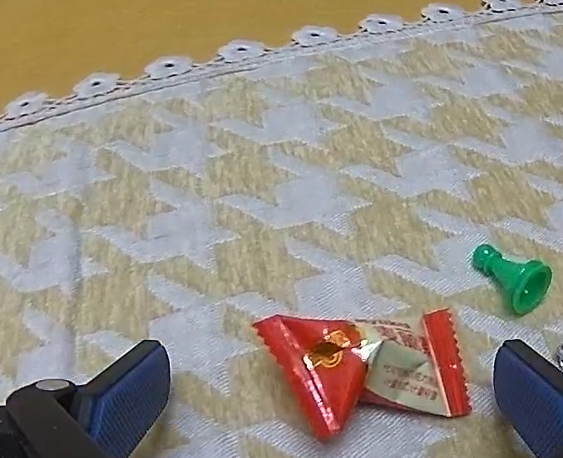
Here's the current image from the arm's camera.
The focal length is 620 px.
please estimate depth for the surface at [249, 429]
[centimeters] Approximately 15.9 centimeters
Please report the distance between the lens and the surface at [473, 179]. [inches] Approximately 8.5 inches
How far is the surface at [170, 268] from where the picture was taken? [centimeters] Approximately 19.9 centimeters
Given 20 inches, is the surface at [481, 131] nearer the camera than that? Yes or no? Yes
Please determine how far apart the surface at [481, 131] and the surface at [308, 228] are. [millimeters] Approximately 84 millimeters
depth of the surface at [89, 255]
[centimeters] Approximately 20.4 centimeters
